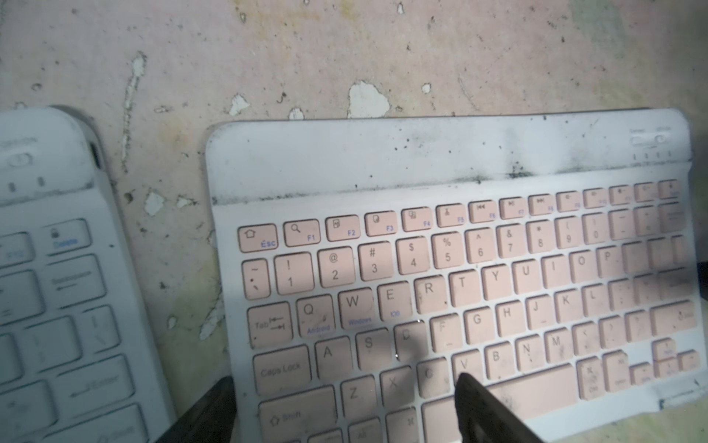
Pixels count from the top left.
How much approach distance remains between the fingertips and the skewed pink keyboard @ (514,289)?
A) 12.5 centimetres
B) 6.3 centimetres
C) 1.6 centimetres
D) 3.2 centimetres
D)
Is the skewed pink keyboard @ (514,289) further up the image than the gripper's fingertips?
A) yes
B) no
A)
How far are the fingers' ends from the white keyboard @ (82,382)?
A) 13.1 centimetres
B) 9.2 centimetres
B)
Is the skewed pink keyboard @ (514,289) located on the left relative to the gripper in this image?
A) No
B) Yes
A)
